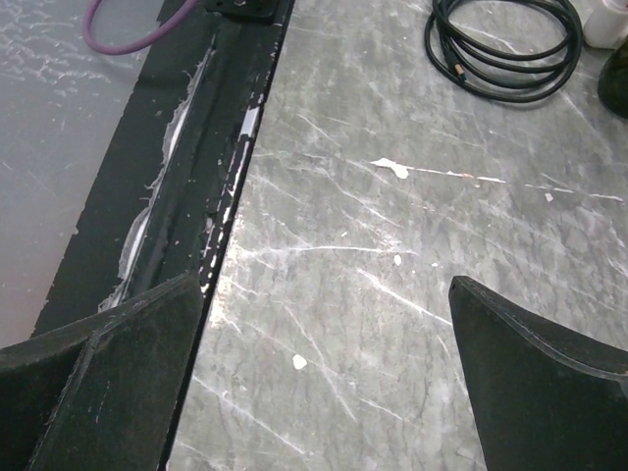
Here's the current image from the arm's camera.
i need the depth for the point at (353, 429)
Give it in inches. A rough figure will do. 11
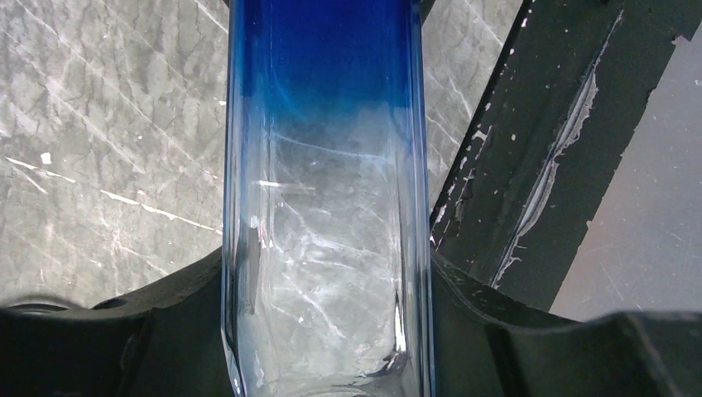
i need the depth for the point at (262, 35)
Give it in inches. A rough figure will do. 4
